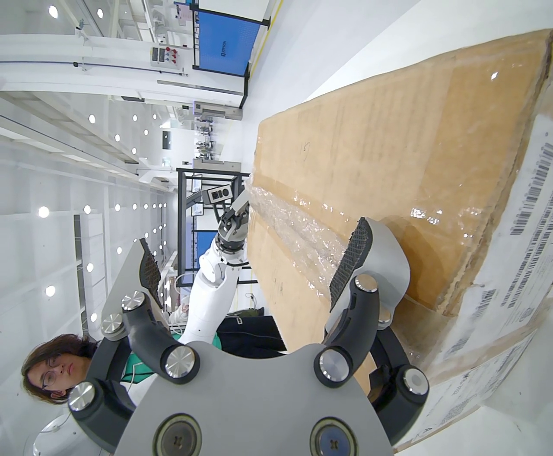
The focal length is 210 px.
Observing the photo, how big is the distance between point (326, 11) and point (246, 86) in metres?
3.014

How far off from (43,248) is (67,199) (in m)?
1.058

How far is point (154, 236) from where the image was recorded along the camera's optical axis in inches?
250.75

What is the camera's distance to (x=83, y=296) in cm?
435.8

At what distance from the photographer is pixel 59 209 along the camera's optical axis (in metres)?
3.752

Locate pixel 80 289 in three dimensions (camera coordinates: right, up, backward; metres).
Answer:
(-4.007, -1.448, -4.282)

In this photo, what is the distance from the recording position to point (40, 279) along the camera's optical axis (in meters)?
3.343

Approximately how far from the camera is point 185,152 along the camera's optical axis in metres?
5.630

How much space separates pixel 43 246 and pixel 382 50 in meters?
5.197

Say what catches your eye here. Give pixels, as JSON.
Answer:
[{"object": "glossy clear tape strip", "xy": [302, 233]}, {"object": "white label", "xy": [515, 277]}]

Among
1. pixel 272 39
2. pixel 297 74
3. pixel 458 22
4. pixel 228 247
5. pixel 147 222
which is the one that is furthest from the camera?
pixel 147 222

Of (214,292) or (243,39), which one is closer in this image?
(214,292)

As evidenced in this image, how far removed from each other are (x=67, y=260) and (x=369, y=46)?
5.602m

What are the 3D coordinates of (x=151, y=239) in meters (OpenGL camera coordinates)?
(-3.560, -0.519, -6.346)

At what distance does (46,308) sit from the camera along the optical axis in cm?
342.8

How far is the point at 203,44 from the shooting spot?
3.299 meters

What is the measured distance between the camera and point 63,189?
3.829 meters

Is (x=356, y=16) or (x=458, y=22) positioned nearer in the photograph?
(x=458, y=22)
